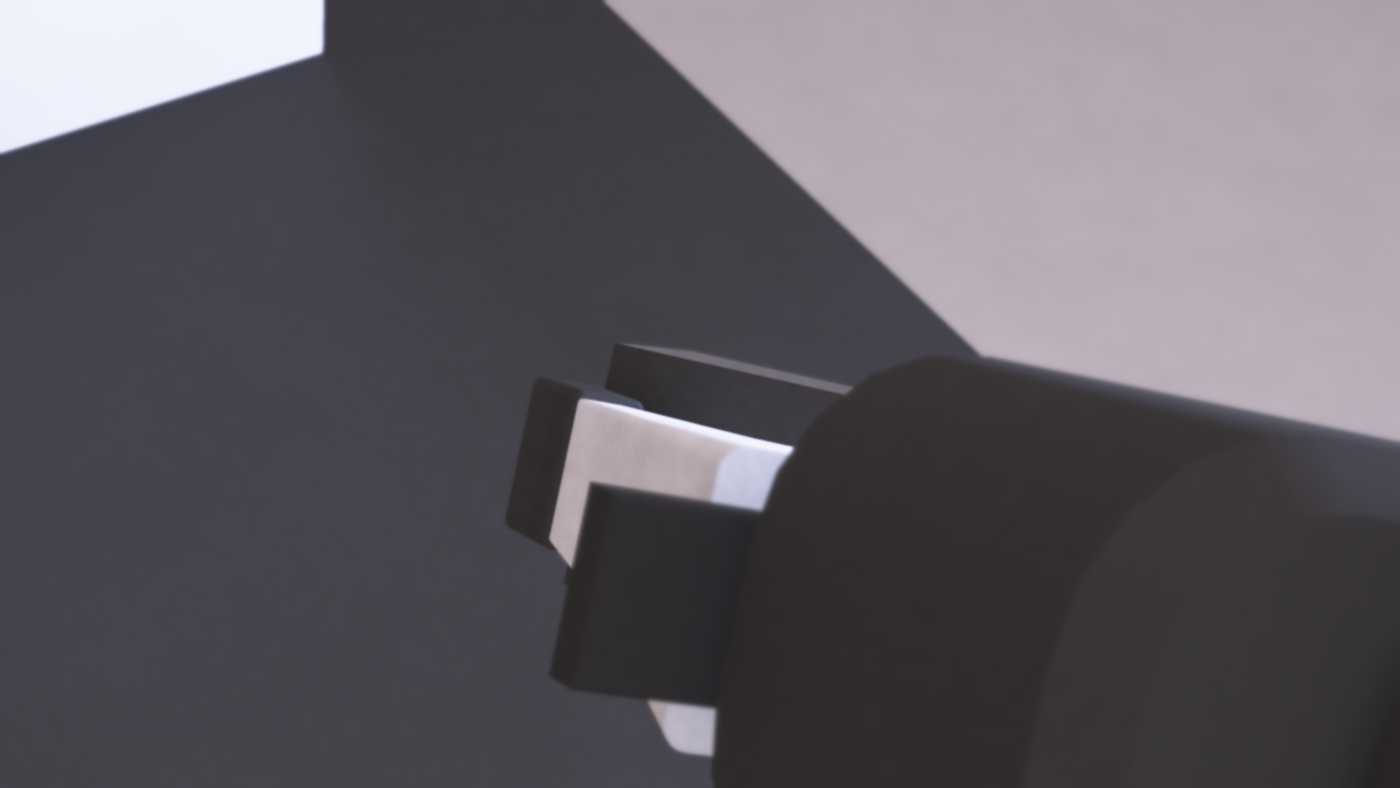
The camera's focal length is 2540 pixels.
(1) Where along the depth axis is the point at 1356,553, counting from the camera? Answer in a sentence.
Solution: It's roughly 16.1 centimeters from the lens.
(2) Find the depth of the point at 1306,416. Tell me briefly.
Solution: Looks like 204.5 centimeters.
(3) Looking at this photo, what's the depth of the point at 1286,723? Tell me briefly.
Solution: Approximately 16.1 centimeters.
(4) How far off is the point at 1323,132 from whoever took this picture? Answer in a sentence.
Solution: The point at 1323,132 sits about 232.6 centimeters away.
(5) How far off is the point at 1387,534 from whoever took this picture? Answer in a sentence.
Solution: It's roughly 16.2 centimeters from the lens.
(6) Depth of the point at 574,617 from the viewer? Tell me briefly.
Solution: Maybe 20.1 centimeters.
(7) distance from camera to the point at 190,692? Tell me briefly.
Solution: Looks like 68.1 centimeters.
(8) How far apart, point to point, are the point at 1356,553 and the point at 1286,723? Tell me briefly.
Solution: Close to 1.2 centimeters.
